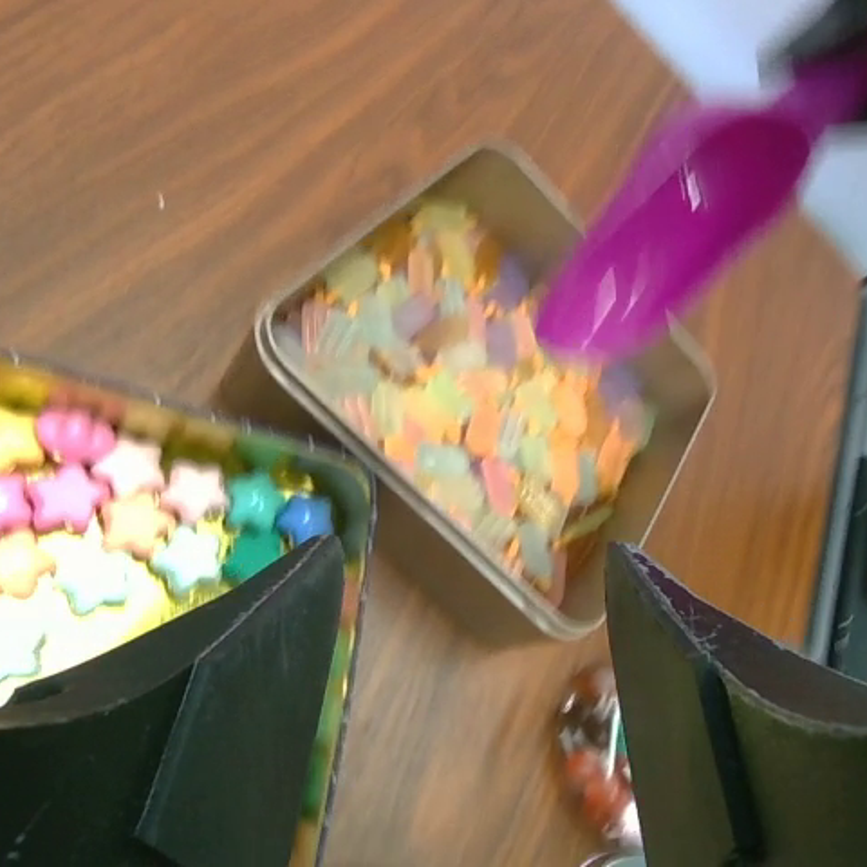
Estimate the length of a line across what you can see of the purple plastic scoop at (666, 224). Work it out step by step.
Physical size: about 13.7 cm
Edge pixels: (549, 344), (829, 59)
Size in the image = sqrt((829 - 549)^2 + (344 - 59)^2) = 400 px
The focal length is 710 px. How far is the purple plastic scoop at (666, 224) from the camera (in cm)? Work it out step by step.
Distance = focal length * physical size / size in the image = 710 * 13.7 / 400 = 24.3 cm
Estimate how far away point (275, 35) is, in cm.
37.5
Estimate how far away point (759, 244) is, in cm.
58.8
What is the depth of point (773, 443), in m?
0.504
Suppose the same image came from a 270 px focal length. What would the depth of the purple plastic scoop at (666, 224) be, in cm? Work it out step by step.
Distance = focal length * physical size / size in the image = 270 * 13.7 / 400 = 9.2 cm
